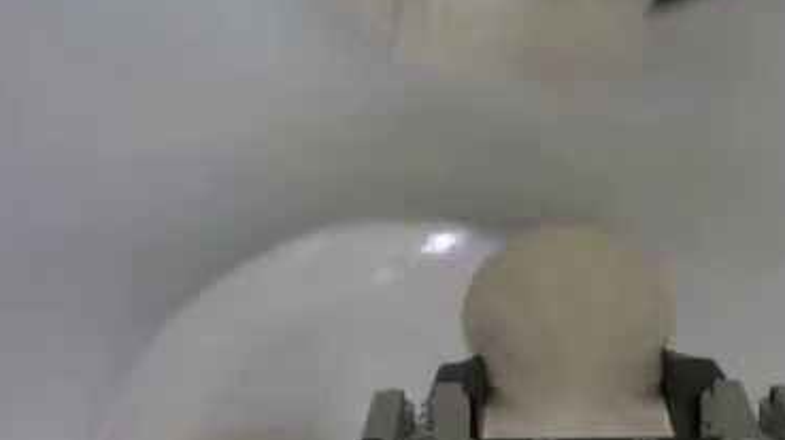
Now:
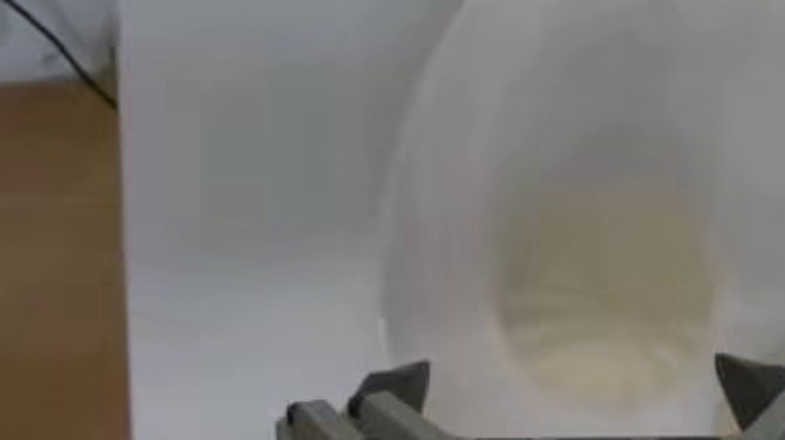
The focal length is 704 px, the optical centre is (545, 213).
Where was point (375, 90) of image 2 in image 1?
[105, 365]
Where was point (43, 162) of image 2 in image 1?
out of view
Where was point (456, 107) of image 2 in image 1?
[154, 385]
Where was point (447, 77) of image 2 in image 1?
[149, 367]
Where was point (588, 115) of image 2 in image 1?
[252, 389]
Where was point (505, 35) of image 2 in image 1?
[194, 340]
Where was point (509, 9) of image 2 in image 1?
[198, 325]
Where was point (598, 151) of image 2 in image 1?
[258, 413]
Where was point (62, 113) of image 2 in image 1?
out of view
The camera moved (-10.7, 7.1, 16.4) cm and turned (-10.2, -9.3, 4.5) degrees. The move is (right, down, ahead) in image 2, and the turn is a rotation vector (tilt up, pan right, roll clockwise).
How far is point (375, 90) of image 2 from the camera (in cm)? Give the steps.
In image 1: (105, 365)
Lens distortion: small
Corrected for the turn = (105, 365) rotated by (10.2, 9.3, -4.5) degrees = (266, 257)
Shift in y = 257 - 90 = 167 px
Pixels from centre = 257 - 213 = 44 px
Depth = (focal length * move down - pixels from centre * move ahead) / shift = (704 * 7.1 - 44 * 16.4) / 167 = (4998.4 - 721.6) / 167 = 4276.8 / 167 = 25.6 cm
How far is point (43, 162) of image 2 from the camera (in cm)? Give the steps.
In image 1: out of view, so can't triangulate
Estimated depth ≈ 98.2 cm
